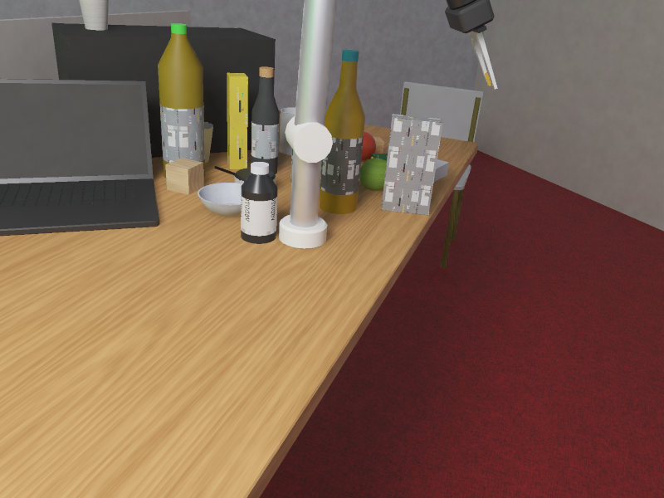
Along the viewing direction, how far away is the box at (411,163)? Reply in plain English.
Along the camera's viewing axis, the box at (411,163) is 111.8 cm out.

Who's farther from the camera here, the spot at (319,23) or the block at (184,176)? Reply in plain English.
When the spot at (319,23) and the block at (184,176) are compared by camera distance, the farther is the block at (184,176).

what depth is the bottle at (181,100) at
Reply in plain English.
The bottle at (181,100) appears at a camera distance of 115.4 cm.

how far is the laptop at (75,156) from the box at (411,163) in real life
Reply in plain English.
The actual distance between the box at (411,163) and the laptop at (75,156) is close to 67.0 cm.

